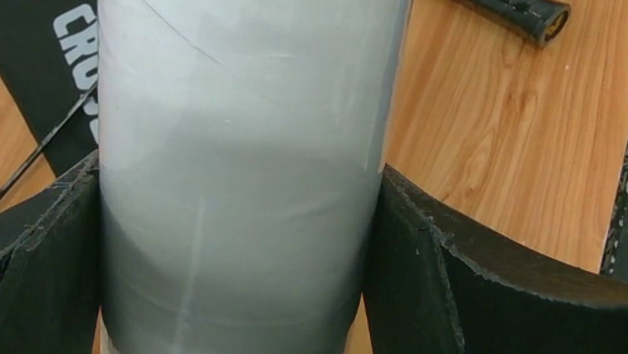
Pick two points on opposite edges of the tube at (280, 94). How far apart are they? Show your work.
Actual span ≈ 5.4 cm
Endpoints: (99, 94), (390, 94)
Span in pixels = 390 − 99 = 291 px
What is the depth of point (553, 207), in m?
0.313
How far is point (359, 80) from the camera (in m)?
0.092
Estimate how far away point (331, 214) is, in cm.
10.0
